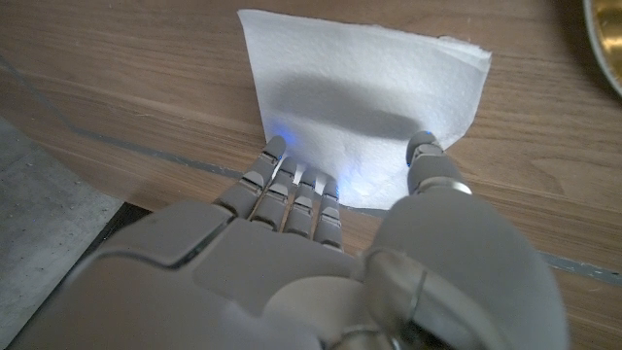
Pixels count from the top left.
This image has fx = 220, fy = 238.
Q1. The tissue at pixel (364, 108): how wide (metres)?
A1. Roughly 0.148 metres.

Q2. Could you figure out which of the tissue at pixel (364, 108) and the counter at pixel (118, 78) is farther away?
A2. The counter.

